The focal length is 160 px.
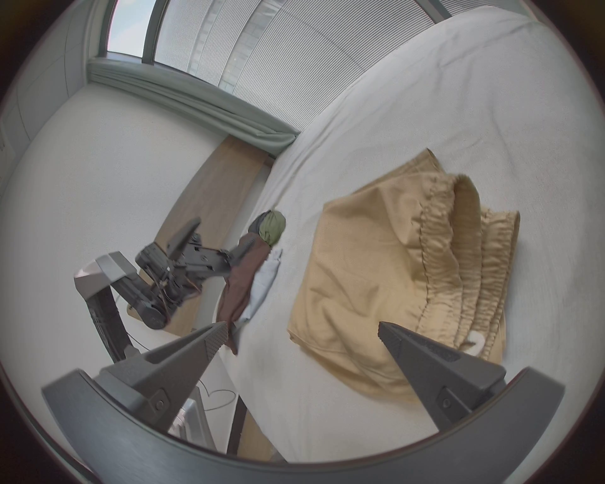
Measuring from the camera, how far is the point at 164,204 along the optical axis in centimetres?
82.3

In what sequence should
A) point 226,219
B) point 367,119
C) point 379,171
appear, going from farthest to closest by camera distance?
point 226,219 > point 367,119 > point 379,171

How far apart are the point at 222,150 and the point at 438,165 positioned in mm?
1367

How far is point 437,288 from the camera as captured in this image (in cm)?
11.1

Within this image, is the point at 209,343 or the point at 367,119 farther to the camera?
the point at 367,119

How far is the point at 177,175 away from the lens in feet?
2.957

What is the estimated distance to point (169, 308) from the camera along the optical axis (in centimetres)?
24.7

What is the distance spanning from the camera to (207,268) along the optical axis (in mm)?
233

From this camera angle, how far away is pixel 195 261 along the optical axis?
0.734 ft

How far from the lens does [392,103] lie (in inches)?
11.38

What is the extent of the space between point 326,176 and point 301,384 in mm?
436

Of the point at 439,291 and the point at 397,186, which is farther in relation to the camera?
the point at 397,186

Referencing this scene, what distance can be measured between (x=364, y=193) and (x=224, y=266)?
24.5cm

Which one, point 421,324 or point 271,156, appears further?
point 271,156

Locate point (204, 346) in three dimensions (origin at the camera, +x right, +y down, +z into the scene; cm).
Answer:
(-4.6, 5.0, 6.3)

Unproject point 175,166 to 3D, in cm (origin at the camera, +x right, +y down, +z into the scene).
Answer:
(-88.4, -53.5, 90.4)

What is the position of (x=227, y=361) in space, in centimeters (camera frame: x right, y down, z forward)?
(-24.0, 38.9, 43.3)

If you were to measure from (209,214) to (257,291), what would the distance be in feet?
2.495

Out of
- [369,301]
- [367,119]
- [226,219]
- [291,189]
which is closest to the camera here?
[369,301]

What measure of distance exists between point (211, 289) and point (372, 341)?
38.04 inches

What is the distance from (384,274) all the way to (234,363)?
0.483 m

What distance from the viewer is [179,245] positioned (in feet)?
0.580

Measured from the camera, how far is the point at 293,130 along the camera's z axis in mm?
1093
